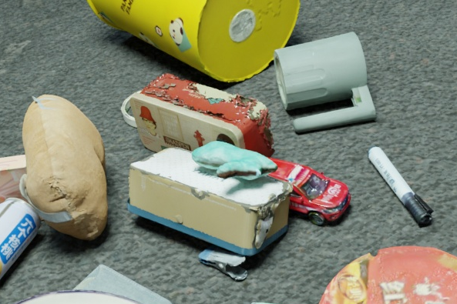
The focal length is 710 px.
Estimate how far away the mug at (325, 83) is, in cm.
89.8
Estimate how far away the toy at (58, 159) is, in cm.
80.2
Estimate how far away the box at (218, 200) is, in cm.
75.5
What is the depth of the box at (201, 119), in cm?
84.8
